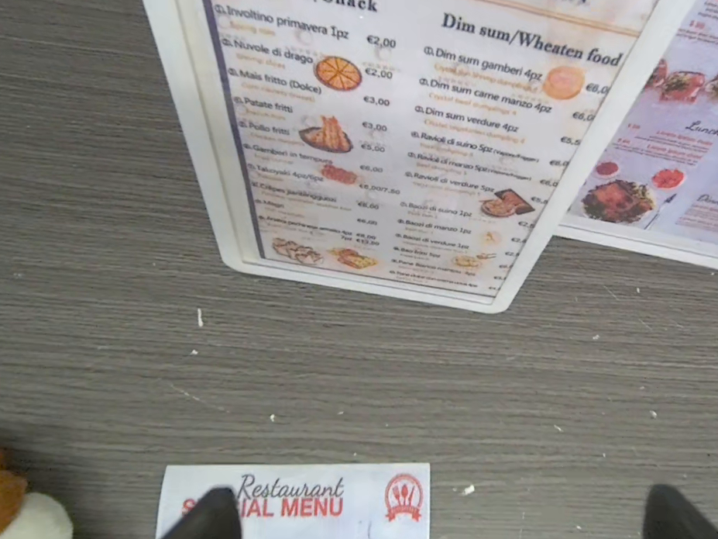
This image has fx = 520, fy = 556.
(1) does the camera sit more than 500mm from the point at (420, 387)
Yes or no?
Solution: No.
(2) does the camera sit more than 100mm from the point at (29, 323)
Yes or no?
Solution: Yes.
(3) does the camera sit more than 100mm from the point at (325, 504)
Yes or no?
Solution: Yes.
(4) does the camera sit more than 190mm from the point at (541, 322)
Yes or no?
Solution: Yes.
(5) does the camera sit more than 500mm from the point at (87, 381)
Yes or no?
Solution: No.
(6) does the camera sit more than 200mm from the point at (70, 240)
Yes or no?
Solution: Yes.
